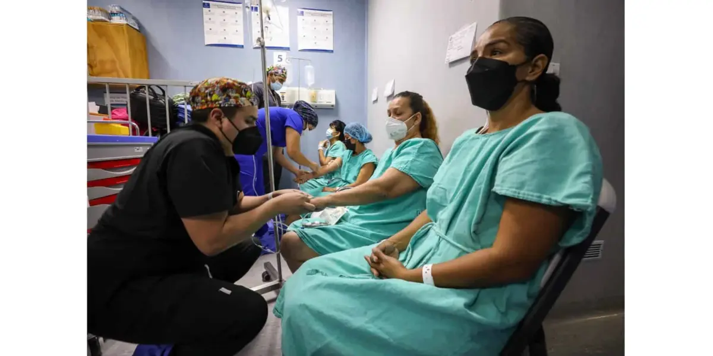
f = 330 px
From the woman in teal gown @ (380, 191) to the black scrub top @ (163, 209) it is 75 centimetres.
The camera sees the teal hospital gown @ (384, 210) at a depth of 136 centimetres.
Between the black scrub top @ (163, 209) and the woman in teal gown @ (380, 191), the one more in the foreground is the black scrub top.
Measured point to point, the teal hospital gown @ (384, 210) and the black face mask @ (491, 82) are 70 centimetres apart.
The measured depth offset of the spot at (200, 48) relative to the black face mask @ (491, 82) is 26 centimetres.
